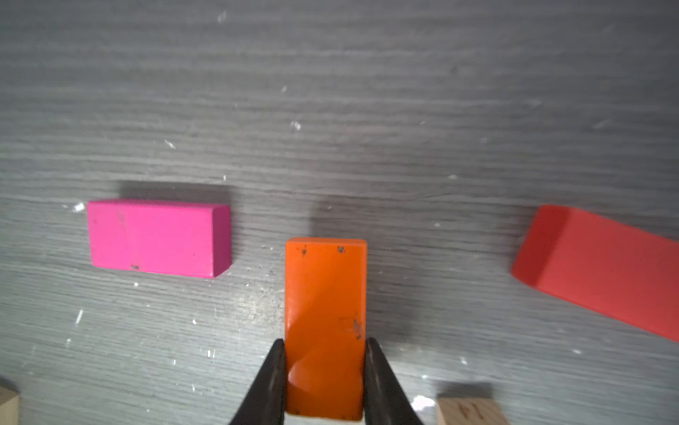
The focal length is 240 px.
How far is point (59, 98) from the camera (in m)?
0.116
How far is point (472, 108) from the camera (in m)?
0.094
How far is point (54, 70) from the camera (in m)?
0.115
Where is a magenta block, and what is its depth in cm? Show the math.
Position in the image: (154, 236)
Endpoints: (89, 234), (230, 242)
Size in pixels = √((230 - 89)² + (242 - 234)²) = 141 px
Actual size ≈ 6.1 cm
Distance = focal length · actual size / size in pixels = 240 · 6.1 / 141 = 10.4 cm
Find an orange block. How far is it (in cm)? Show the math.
Position in the image: (326, 264)
Endpoints: (285, 327), (365, 329)
Size in pixels = √((365 - 285)² + (329 - 327)²) = 80 px
Actual size ≈ 2.7 cm
Distance = focal length · actual size / size in pixels = 240 · 2.7 / 80 = 8.1 cm
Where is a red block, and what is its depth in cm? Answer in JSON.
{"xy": [590, 260], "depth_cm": 8.2}
